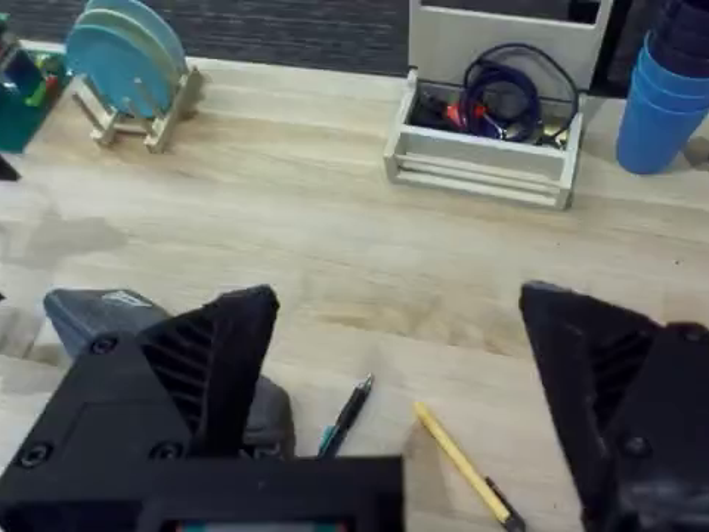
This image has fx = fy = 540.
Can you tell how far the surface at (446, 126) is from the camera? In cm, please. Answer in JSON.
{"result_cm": 55.2}
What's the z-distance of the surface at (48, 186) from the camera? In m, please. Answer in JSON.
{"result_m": 0.638}
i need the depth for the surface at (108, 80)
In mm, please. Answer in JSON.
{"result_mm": 617}
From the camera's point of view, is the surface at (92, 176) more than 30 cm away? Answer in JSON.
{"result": true}
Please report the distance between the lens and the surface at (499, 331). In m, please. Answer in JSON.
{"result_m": 0.477}
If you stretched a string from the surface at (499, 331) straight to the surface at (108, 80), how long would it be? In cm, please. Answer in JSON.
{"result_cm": 50.1}
